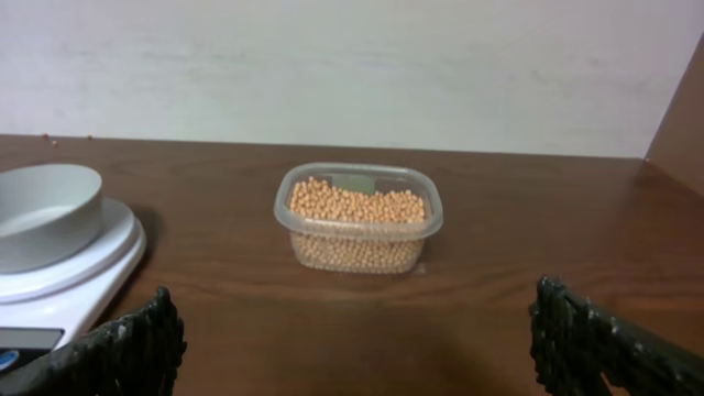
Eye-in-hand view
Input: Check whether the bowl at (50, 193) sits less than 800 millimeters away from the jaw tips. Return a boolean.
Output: True
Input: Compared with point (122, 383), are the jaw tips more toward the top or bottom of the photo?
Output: Top
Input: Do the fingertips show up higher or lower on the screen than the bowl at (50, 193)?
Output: Lower
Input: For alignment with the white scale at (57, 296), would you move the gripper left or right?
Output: Left
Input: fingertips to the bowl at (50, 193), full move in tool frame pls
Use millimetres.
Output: 296 millimeters to the left, 71 millimeters down, 244 millimeters forward
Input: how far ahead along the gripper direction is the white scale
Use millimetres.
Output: 156 millimeters
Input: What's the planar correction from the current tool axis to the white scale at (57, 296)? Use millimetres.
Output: 240 millimeters to the left, 124 millimeters down
